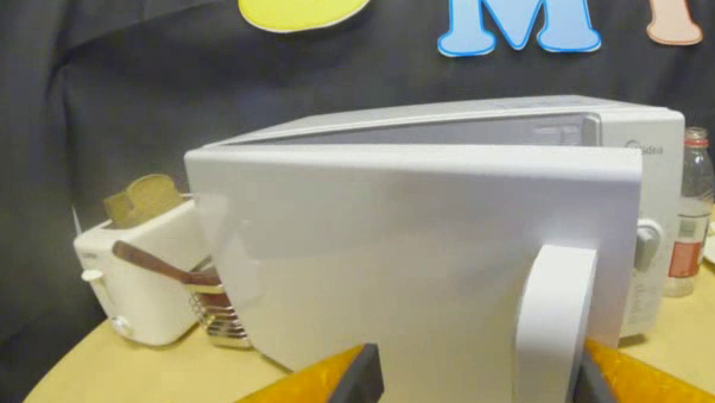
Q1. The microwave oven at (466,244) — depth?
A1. ~15.3 cm

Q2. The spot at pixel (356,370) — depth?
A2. ~12.9 cm

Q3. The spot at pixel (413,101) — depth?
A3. ~73.0 cm

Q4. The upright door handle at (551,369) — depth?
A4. ~11.1 cm

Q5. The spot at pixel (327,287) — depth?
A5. ~23.4 cm

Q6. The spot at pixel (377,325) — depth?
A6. ~21.8 cm

